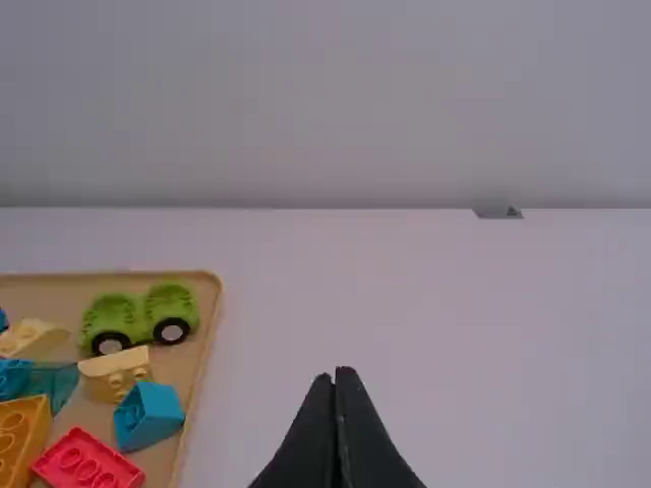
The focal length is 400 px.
**Question:** In the picture from the camera on the wrist, what's the up/down difference between the orange-yellow block near (20, 437) and the gripper's direction line (metres)?
**Answer:** down: 0.147

**Question:** teleop check: sideways distance from claw to the orange-yellow block near (20, 437) (metres)?
**Answer:** left: 0.201

**Question:** Along the gripper's pointing direction, would the pale yellow block near (116, 373) lie beyond a 0.4 m advance?
**Answer:** No

**Question:** From the wrist camera, does the red block near (89, 463) show up left or right of the gripper?
**Answer:** left

**Question:** Give me the fingertip distance to the blue sloped block near (150, 414). (Unit: metres) Number only.
**Answer:** 0.216

**Question:** Determine if the pale yellow block near (116, 373) is positioned left of the end effector.
**Answer:** Yes

